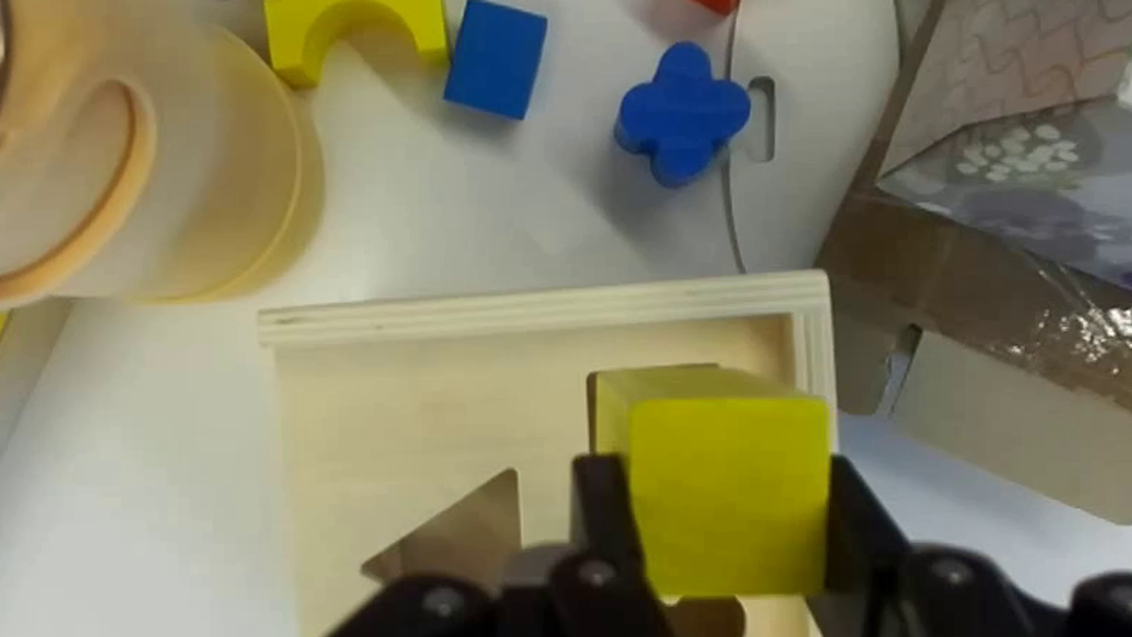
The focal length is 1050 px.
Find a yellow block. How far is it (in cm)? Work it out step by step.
Location: (715, 432)
Edge pixels: (630, 481), (828, 481)
Span in the image = 828 - 630 = 198 px
Real span ≈ 2.9 cm
Distance from the camera = focal length · real span / span in the image = 1050 · 2.9 / 198 = 15.4 cm
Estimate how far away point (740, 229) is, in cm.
38.6
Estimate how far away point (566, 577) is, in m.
0.126
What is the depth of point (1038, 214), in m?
0.293
